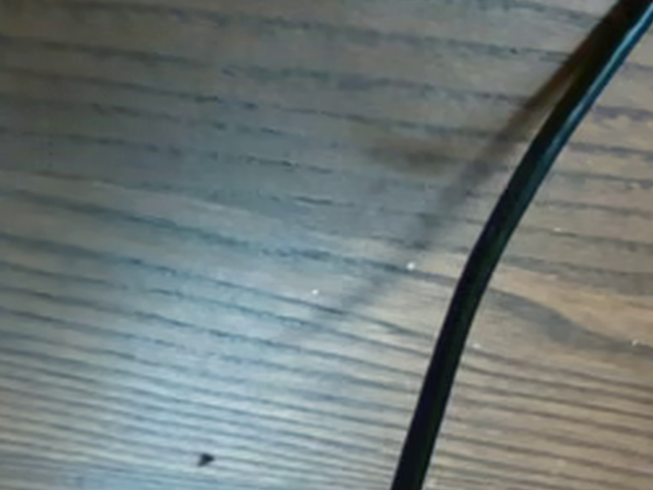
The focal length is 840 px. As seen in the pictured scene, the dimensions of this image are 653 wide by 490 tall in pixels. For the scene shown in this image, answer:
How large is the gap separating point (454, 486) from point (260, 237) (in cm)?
8.6

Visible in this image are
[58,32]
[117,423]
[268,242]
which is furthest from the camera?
[117,423]

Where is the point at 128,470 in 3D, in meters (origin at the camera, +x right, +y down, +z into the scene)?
(-0.046, 0.052, 0.192)

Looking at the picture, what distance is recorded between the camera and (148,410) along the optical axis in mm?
183

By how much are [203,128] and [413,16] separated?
0.04m

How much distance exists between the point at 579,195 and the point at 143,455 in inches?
4.34

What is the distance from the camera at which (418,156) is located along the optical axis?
0.15 metres

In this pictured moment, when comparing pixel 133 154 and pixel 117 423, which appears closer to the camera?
pixel 133 154

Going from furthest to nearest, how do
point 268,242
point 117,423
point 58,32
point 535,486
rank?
point 535,486 → point 117,423 → point 268,242 → point 58,32

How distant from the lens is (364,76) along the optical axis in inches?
5.69

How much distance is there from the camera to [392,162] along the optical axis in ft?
0.50

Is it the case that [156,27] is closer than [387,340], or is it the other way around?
[156,27]

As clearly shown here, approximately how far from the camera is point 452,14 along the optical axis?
140mm

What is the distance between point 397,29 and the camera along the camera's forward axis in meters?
0.14

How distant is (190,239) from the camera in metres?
0.16

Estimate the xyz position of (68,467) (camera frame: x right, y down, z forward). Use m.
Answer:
(-0.059, 0.051, 0.191)

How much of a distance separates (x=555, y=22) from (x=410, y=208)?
41 millimetres

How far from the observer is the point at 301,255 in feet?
0.53

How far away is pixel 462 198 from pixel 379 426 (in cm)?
6.0

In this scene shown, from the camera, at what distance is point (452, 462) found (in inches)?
7.77

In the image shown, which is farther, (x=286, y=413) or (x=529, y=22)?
(x=286, y=413)

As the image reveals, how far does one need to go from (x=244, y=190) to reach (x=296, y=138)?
0.046ft

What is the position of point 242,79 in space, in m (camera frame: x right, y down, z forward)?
(-0.014, -0.027, 0.144)
